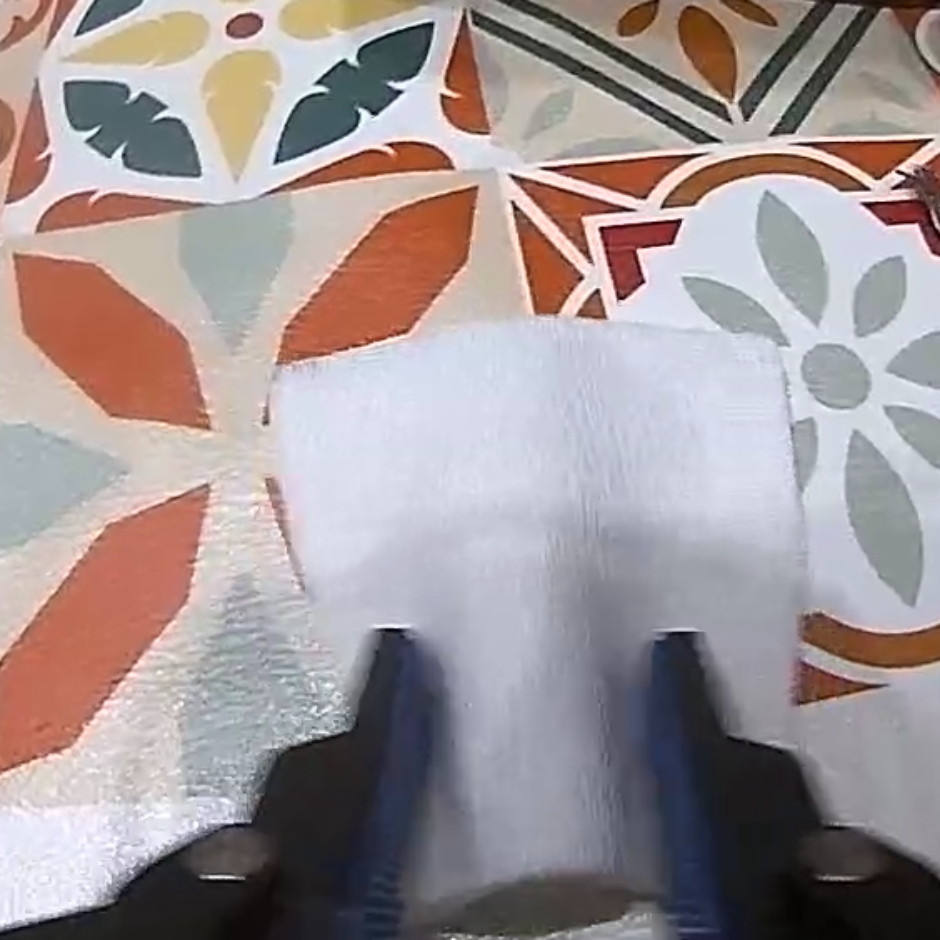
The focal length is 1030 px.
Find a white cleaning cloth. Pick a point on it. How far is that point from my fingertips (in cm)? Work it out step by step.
Where the fingertips would meet: pixel (531, 674), depth ≈ 13.1 cm
White cleaning cloth: pixel (540, 495), depth ≈ 13.0 cm
Forward = object depth - fingertip depth = 13.0 - 13.1 = -0.1 cm
Right of the fingertips ≈ 0.1 cm
Down from the fingertips ≈ -2.3 cm
Distance = √(forward² + right² + down²) = √((-0.1)² + 0.1² + (-2.3)²) = 2.3 cm
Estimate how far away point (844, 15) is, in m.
0.196
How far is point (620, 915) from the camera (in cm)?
11.3
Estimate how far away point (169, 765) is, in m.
0.122
